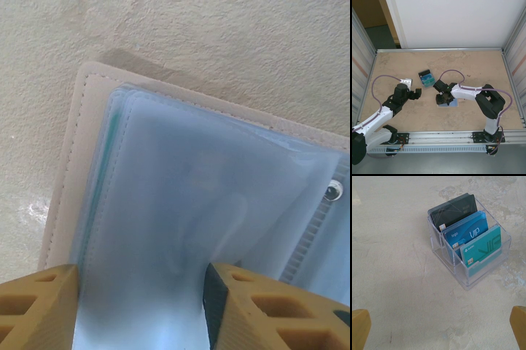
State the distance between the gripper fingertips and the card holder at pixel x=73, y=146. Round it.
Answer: About 0.05 m
